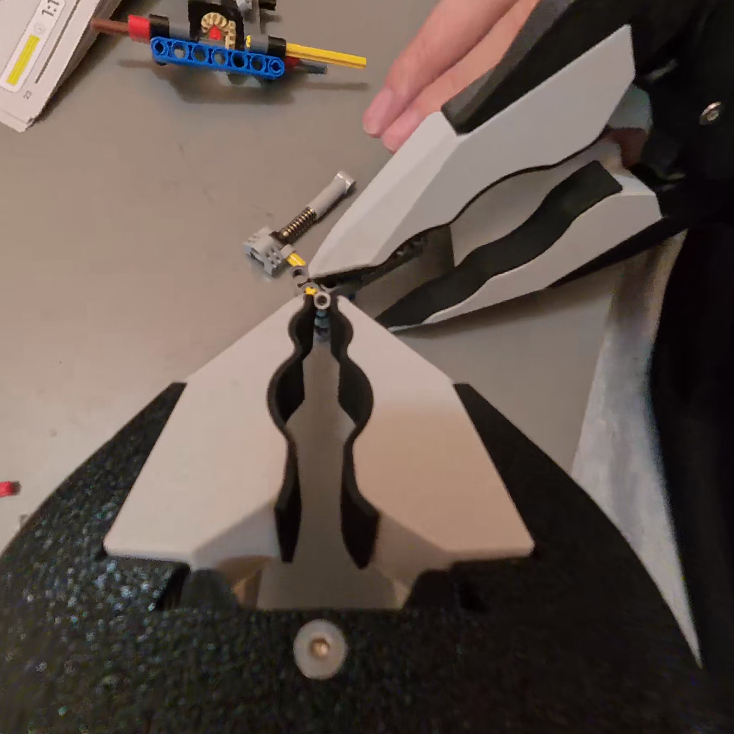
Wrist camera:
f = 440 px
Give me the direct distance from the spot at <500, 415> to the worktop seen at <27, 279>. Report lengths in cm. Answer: Best guess: 17.8cm.
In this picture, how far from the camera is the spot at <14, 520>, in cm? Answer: Close to 14.0cm.
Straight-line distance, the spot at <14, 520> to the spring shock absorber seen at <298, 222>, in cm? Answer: Just about 15.2cm.
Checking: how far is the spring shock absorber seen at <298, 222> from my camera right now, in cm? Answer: Close to 18.1cm.
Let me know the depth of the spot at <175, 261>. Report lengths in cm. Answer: I'd estimate 17.2cm.
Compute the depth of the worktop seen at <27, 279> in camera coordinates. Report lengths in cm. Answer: Roughly 15.7cm.
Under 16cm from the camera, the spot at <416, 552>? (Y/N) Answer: Y
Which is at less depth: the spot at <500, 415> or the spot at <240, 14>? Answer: The spot at <500, 415> is the nearer one.
